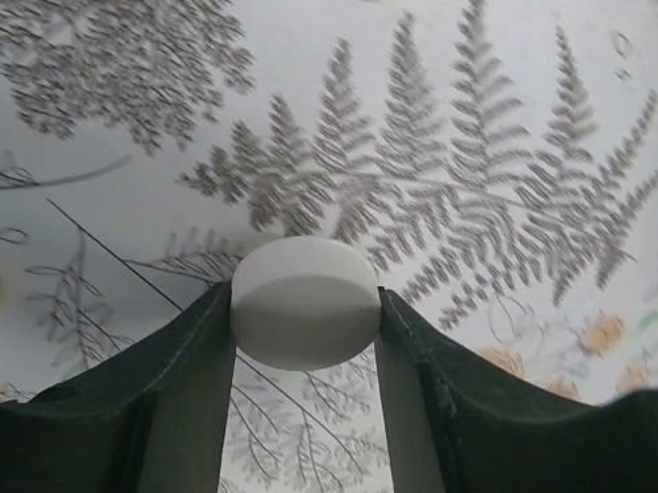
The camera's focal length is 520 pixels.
- deeper object, the spot at pixel (575, 263) vs the spot at pixel (392, 31): the spot at pixel (575, 263)
- the spot at pixel (118, 379) depth value: 8 centimeters
- 3D distance between the spot at pixel (118, 379) and the spot at pixel (609, 168): 16 centimeters
- depth to the spot at pixel (609, 168): 17 centimeters
- measured distance the spot at pixel (427, 155) to the spot at pixel (353, 215): 3 centimeters
